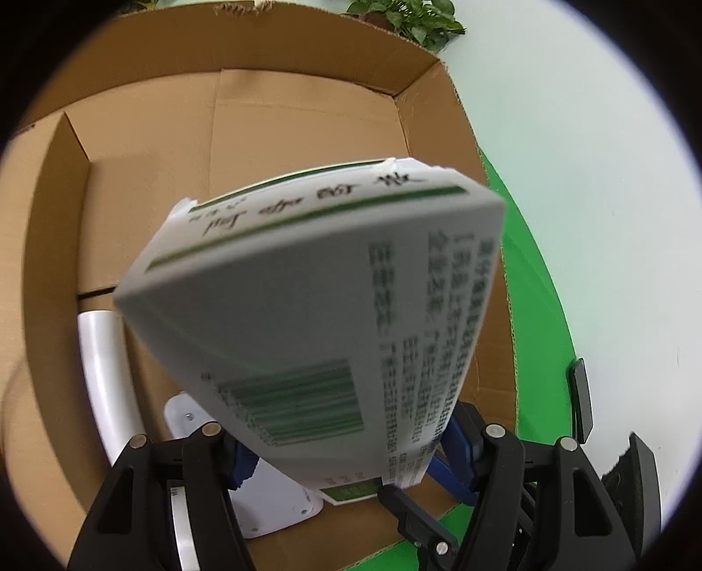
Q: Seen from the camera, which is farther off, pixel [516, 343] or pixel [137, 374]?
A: Pixel [516, 343] is the farther one.
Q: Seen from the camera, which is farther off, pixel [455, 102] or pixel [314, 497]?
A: Pixel [455, 102] is the farther one.
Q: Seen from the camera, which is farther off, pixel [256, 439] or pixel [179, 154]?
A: Pixel [179, 154] is the farther one.
